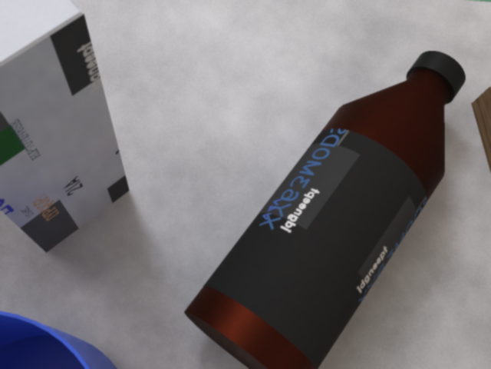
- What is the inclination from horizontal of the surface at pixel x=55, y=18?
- 0 deg.
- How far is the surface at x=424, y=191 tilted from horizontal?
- 55 deg.
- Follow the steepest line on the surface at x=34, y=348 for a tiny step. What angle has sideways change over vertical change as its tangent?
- 90 deg.
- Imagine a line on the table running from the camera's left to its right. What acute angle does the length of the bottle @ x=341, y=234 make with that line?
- 54 deg.
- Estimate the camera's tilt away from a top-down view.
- 18 deg.
